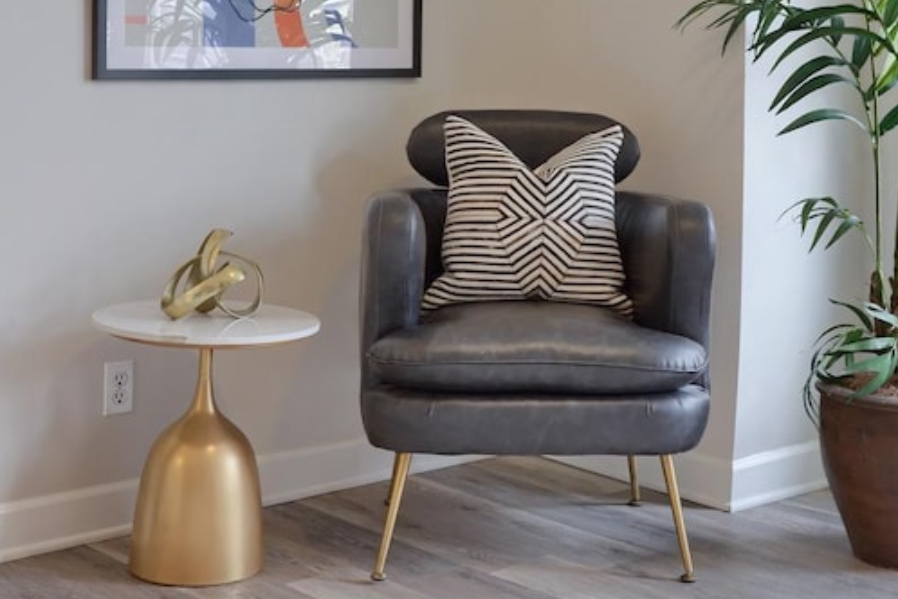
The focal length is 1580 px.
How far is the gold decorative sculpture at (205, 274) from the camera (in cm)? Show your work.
Endpoints: (163, 291), (264, 291)
True size ≈ 20.8 cm
Size in pixels = 264 − 163 = 101 px
Depth = focal length × true size / size in pixels = 1580 × 20.8 / 101 = 325.4 cm
